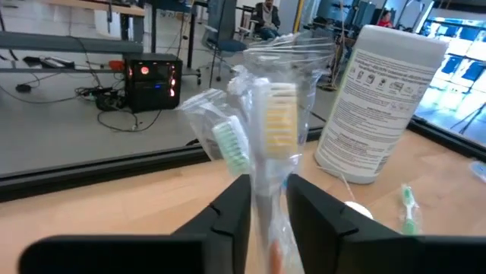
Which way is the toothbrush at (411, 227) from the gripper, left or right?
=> right
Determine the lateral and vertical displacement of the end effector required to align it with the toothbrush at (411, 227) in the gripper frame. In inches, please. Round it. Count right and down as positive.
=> (8, 6)
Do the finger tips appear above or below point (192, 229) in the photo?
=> above
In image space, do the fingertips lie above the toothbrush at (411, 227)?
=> yes
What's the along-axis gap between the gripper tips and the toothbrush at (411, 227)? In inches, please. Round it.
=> 6
